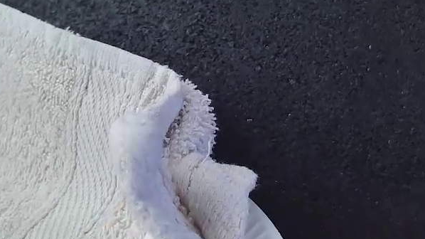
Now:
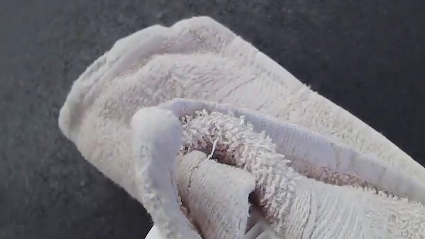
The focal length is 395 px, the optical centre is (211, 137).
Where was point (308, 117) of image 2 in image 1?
out of view
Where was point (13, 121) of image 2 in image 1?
out of view
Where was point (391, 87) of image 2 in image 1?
out of view
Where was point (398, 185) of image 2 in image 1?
out of view
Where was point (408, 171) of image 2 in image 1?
out of view
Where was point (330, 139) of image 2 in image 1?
out of view
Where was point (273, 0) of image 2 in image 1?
out of view
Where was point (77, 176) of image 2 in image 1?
out of view
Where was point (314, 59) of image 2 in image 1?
out of view
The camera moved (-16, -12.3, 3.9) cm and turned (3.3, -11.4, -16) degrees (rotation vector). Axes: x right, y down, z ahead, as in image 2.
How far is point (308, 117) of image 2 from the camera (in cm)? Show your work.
In image 1: out of view, so can't triangulate
Estimated depth ≈ 17.4 cm
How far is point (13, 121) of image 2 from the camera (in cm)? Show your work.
In image 1: out of view, so can't triangulate
Estimated depth ≈ 29.2 cm
